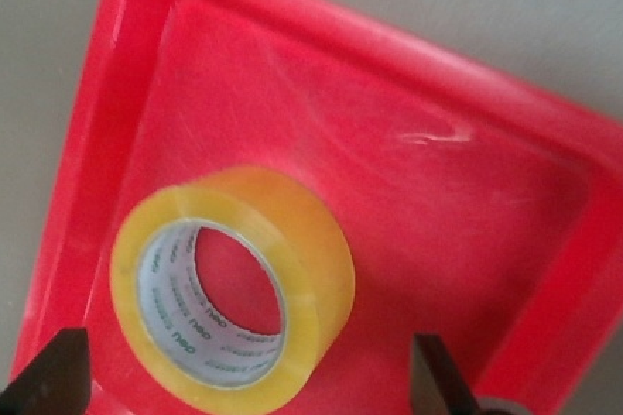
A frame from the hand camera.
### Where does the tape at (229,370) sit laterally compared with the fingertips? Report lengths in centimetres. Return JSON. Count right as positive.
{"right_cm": -1.9}

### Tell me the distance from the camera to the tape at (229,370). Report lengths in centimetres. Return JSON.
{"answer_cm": 26.6}

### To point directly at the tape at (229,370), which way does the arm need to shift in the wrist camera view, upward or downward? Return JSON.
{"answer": "down"}

